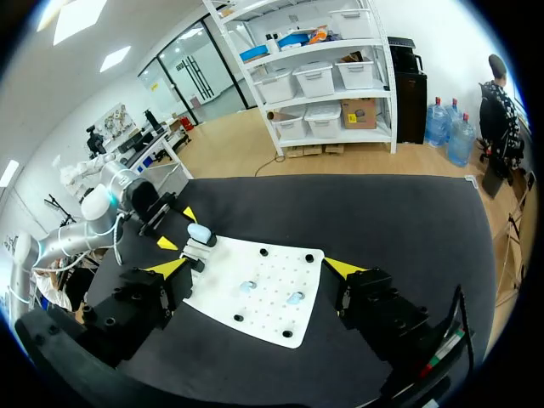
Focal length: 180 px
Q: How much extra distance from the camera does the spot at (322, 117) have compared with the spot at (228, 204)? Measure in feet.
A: about 2.9 feet
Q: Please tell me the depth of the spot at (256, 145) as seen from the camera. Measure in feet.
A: about 7.2 feet
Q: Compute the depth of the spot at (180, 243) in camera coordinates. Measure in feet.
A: about 1.3 feet
